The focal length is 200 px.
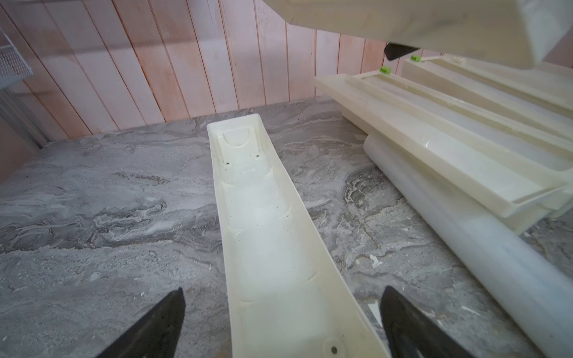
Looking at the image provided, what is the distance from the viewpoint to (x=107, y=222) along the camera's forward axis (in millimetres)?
286

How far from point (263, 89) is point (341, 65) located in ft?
0.743

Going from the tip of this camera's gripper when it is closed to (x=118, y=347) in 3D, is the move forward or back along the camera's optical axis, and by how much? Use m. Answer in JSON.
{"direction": "back", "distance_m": 0.032}

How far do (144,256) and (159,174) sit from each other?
15.3cm

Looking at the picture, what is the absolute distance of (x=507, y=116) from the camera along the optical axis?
0.264 metres

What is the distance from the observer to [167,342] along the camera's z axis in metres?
0.082

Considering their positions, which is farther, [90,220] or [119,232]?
[90,220]

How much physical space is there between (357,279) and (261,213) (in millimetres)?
135

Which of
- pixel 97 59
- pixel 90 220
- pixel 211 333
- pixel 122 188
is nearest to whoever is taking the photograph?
pixel 211 333

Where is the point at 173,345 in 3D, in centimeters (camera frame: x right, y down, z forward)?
(-4.5, 6.4, 8.5)

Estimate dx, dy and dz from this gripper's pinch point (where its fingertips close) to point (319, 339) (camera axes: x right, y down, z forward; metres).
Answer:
(0.033, 0.075, 0.077)

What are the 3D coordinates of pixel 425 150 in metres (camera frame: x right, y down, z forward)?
(0.142, -0.030, 0.198)

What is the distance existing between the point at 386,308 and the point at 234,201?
232 millimetres

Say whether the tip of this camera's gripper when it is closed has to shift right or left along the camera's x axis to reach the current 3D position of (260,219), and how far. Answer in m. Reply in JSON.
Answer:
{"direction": "left", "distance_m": 0.028}

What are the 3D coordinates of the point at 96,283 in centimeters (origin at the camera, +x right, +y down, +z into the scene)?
(-20.6, 10.5, 22.3)

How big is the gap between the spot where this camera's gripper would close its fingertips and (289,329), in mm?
111

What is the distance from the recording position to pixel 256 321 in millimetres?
186

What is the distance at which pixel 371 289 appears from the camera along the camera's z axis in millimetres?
197

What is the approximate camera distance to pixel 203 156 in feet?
1.252

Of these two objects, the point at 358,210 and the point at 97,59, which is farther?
the point at 97,59

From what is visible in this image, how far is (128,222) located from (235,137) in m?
0.195

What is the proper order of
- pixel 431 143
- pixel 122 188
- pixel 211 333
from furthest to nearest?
pixel 122 188 → pixel 431 143 → pixel 211 333

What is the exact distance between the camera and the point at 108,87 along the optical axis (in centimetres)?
45.0

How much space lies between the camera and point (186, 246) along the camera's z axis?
0.248 metres

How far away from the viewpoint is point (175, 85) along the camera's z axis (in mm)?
482

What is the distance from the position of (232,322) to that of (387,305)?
129mm

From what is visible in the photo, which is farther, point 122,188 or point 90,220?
point 122,188
